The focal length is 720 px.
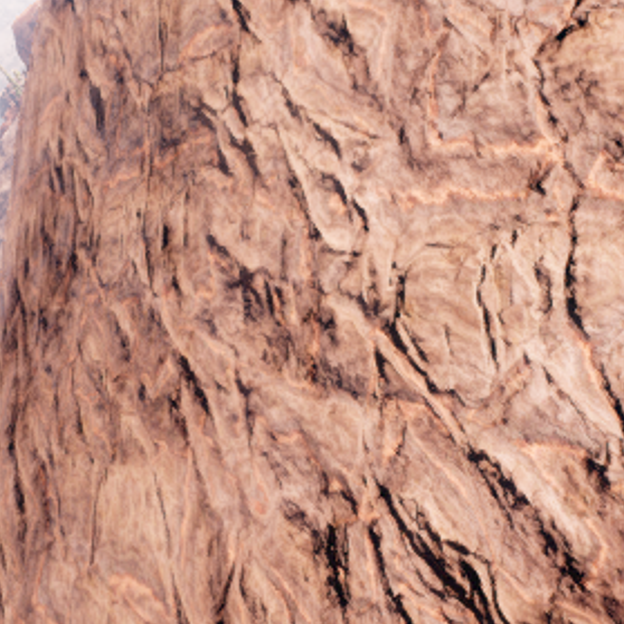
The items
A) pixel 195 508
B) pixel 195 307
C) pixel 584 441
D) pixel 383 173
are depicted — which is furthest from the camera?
pixel 195 307

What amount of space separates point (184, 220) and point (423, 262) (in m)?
2.10

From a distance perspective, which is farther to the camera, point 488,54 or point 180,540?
point 180,540

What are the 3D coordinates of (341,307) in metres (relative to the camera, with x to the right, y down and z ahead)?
(0.13, 0.00, 3.94)

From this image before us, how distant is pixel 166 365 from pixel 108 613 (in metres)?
1.76

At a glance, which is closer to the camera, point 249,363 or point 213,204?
point 249,363

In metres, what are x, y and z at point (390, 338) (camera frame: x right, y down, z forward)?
(0.36, 0.15, 3.68)

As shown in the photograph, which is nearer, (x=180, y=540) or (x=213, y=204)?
(x=180, y=540)

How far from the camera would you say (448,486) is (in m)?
3.27

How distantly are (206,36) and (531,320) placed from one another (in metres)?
3.38

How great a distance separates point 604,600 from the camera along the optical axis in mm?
2757

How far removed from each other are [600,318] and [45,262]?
5.42 meters

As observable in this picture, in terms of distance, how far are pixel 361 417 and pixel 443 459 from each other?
512 mm

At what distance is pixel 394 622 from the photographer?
3216 mm

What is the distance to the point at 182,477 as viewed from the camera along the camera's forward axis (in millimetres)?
4451

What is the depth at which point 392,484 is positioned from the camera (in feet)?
11.3

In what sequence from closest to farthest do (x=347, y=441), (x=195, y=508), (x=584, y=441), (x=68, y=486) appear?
(x=584, y=441), (x=347, y=441), (x=195, y=508), (x=68, y=486)

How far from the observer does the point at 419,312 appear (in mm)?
3631

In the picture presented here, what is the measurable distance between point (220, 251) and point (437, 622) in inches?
105

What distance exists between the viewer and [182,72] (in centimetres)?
558

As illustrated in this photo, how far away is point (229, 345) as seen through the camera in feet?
14.6

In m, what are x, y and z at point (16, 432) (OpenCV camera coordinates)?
(-2.75, 1.13, 6.22)

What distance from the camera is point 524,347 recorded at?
3.26 meters
